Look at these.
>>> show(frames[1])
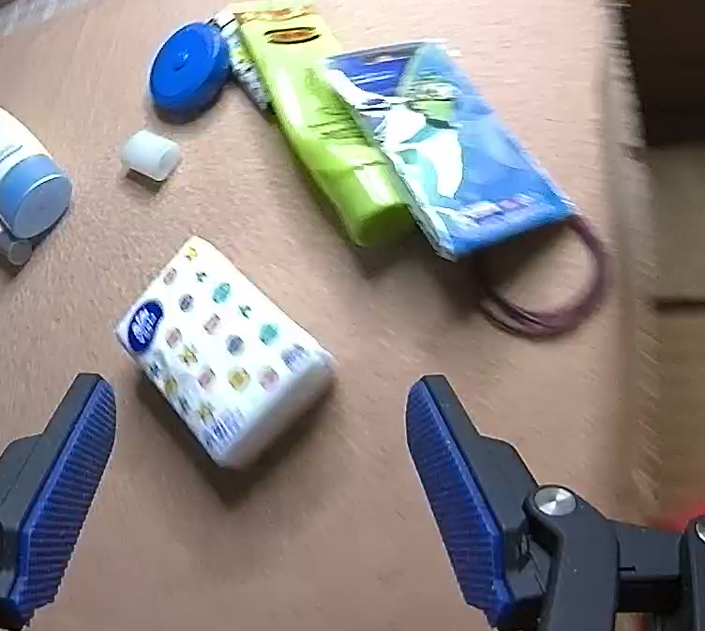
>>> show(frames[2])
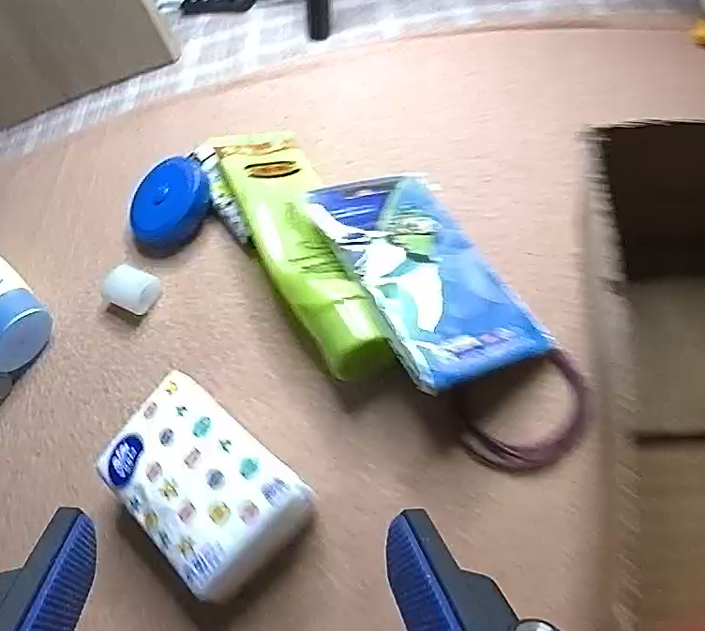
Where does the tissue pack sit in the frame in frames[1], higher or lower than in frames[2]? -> higher
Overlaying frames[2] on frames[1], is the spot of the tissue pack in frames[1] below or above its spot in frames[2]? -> above
